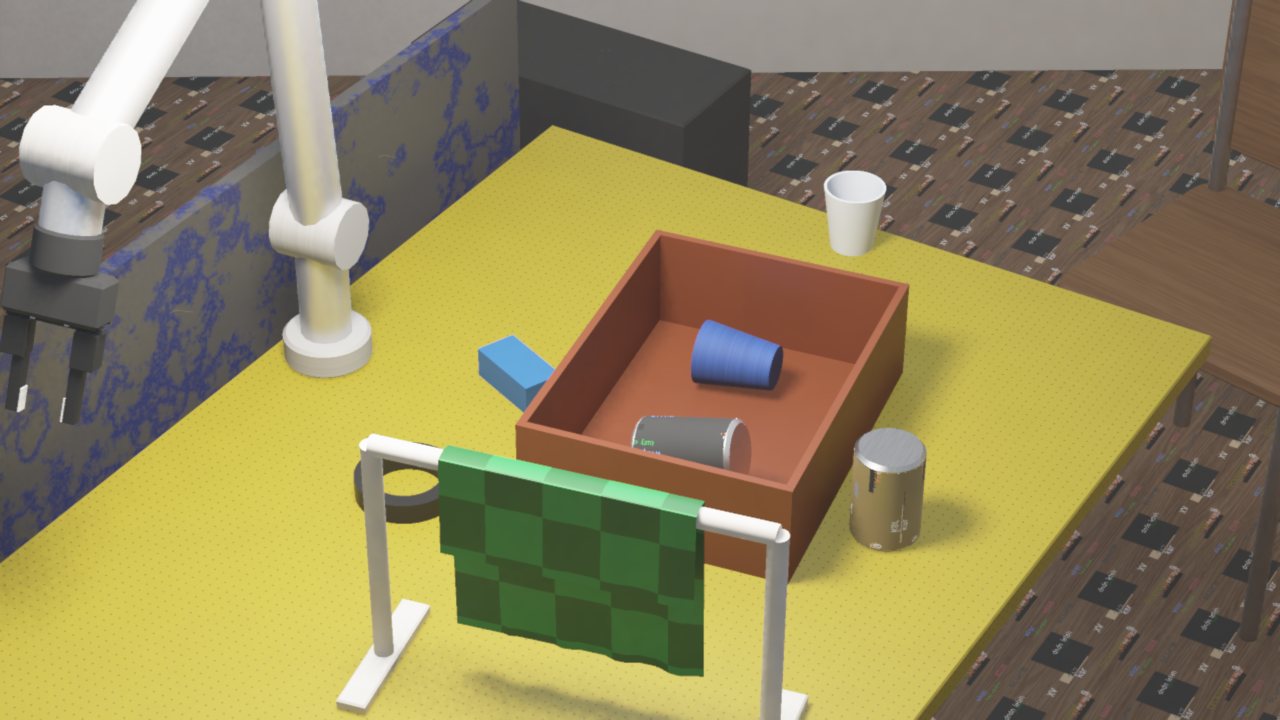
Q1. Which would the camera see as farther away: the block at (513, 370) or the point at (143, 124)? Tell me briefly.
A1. The point at (143, 124) sits farther back.

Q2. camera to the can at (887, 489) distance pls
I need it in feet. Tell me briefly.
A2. Looks like 9.1 feet.

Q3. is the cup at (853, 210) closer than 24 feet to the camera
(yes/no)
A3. yes

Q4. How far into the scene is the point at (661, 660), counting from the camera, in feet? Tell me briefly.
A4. Looks like 8.4 feet.

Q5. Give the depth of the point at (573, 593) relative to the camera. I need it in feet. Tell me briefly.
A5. Looks like 8.4 feet.

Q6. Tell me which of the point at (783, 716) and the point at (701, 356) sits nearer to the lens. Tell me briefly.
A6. I'd say the point at (783, 716).

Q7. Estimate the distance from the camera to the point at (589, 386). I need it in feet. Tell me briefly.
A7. About 9.7 feet.

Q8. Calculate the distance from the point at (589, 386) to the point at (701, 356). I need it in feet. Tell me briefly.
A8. That's roughly 0.4 feet.

